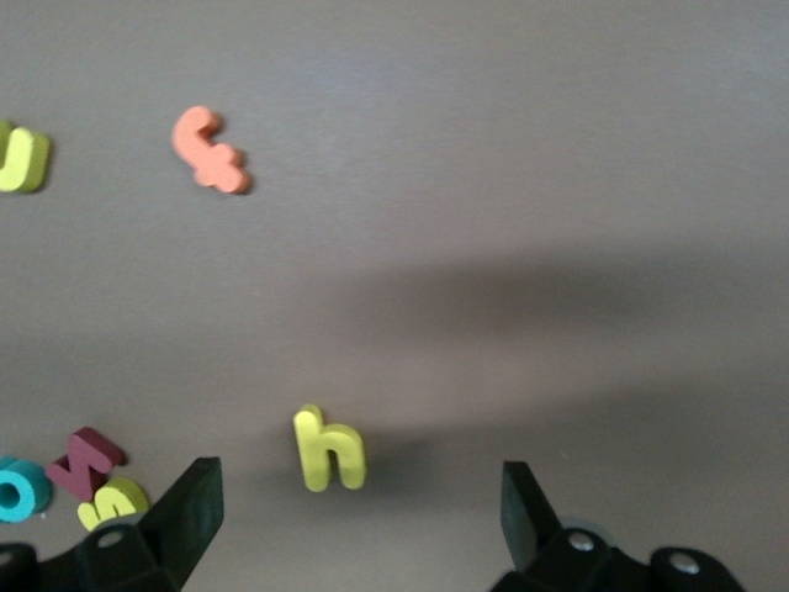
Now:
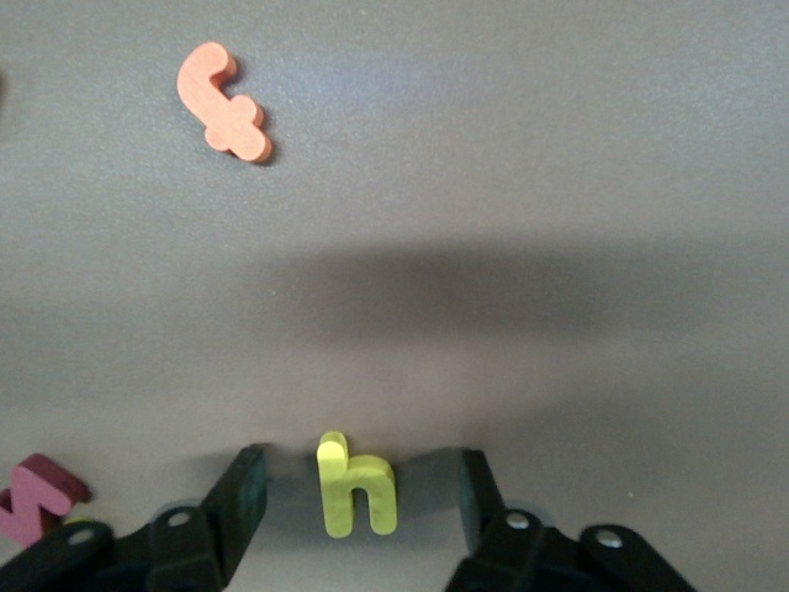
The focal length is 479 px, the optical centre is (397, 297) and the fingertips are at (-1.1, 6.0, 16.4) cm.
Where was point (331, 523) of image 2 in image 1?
[309, 479]
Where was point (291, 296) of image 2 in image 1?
[271, 296]
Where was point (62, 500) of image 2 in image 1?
[105, 462]
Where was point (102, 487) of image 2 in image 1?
[135, 454]
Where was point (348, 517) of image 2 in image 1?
[324, 473]
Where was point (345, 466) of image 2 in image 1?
[318, 431]
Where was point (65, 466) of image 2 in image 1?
[107, 437]
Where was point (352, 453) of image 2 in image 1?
[326, 422]
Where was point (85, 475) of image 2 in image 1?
[122, 444]
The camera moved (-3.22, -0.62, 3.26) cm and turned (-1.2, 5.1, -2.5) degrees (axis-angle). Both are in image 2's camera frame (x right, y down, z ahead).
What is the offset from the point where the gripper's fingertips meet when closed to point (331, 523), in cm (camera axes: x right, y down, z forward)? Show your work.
Same point in image 1: (309, 479)
Lens distortion: small
With the camera's turn undone = (309, 479) rotated by (1.2, -5.1, 2.5) degrees = (257, 466)
Disparity in x = 257 - 331 = -74 px
Pixels from centre = 257 - 397 = -140 px
Depth = (focal length · move right - pixels from centre · move ahead) / disparity = (479 · (-3.22) - (-140) · 3.26) / (-74) = (-1542.38 - (-456.4)) / (-74) = -1085.98 / (-74) = 14.7 cm
Right of the camera = (x - centre x) · depth / focal length = (331 - 397) · 14.7 / 479 = -2.0 cm
Down from the camera = (y - centre y) · depth / focal length = (523 - 297) · 14.7 / 479 = 6.9 cm
Offset = (right, down, depth) - fingertips = (-2.0, 6.9, 14.7) - (-1.1, 6.0, 16.4) = (-0.9, 0.9, -1.7) cm
Would the fingertips close on that exact spot? yes
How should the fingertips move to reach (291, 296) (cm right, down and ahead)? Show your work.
Same point in image 1: (271, 296)
Lens distortion: small
With the camera's turn undone = (271, 296) rotated by (1.2, -5.1, 2.5) degrees = (225, 279)
Disparity in x = 225 - 291 = -66 px
Pixels from centre = 225 - 397 = -172 px
Depth = (focal length · move right - pixels from centre · move ahead) / disparity = (479 · (-3.22) - (-172) · 3.26) / (-66) = (-1542.38 - (-560.72)) / (-66) = -981.66 / (-66) = 14.9 cm
Right of the camera = (x - centre x) · depth / focal length = (291 - 397) · 14.9 / 479 = -3.3 cm
Down from the camera = (y - centre y) · depth / focal length = (296 - 297) · 14.9 / 479 = 0.0 cm
Offset = (right, down, depth) - fingertips = (-3.3, 0.0, 14.9) - (-1.1, 6.0, 16.4) = (-2.2, -6.0, -1.5) cm
Would the fingertips close on that exact spot? no
